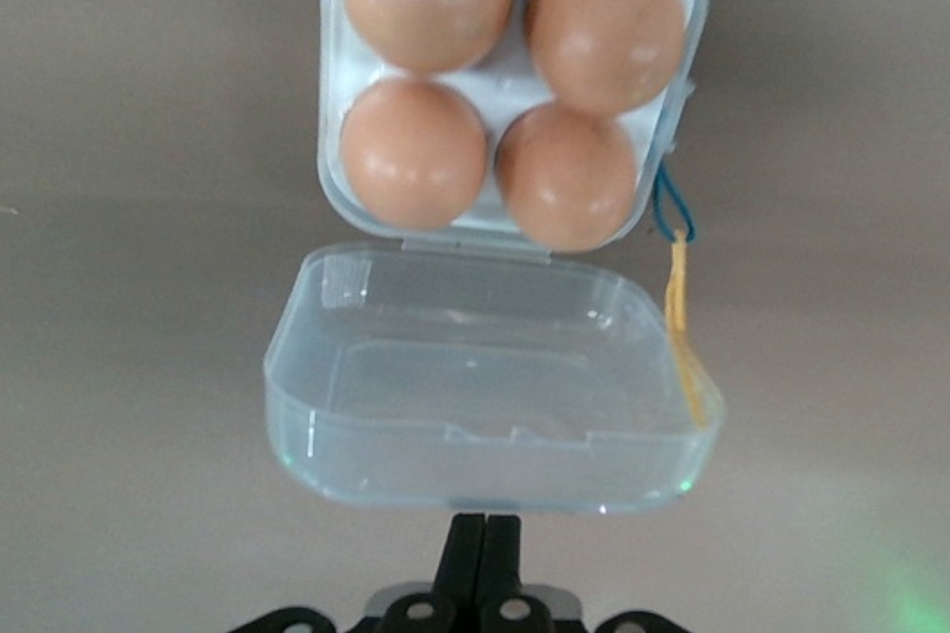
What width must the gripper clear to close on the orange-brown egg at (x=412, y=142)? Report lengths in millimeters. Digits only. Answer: 40
